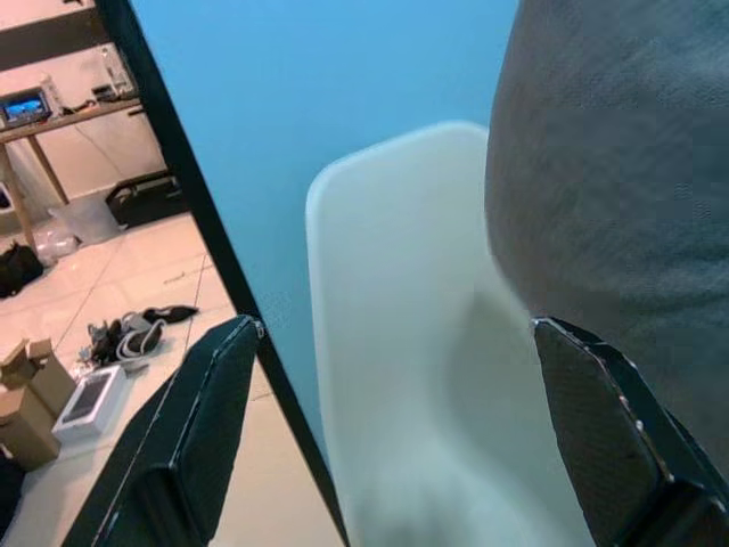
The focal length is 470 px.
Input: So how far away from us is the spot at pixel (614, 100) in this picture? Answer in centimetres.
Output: Approximately 13.7 centimetres
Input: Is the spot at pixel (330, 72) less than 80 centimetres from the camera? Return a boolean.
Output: True
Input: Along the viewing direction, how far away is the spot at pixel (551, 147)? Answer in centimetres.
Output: Approximately 16.3 centimetres
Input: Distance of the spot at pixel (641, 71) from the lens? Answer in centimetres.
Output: Approximately 12.8 centimetres
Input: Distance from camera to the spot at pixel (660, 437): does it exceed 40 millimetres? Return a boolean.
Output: True
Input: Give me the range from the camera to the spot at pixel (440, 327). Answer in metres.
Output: Approximately 0.499 metres
